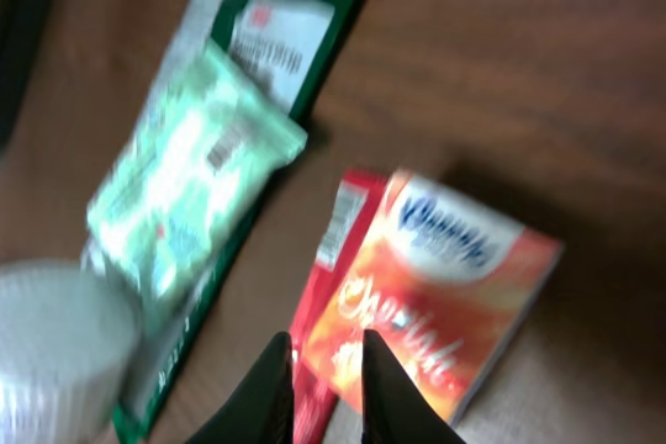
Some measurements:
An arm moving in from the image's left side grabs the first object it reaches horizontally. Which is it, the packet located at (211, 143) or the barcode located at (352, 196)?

the packet

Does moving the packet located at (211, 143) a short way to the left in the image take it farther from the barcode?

yes

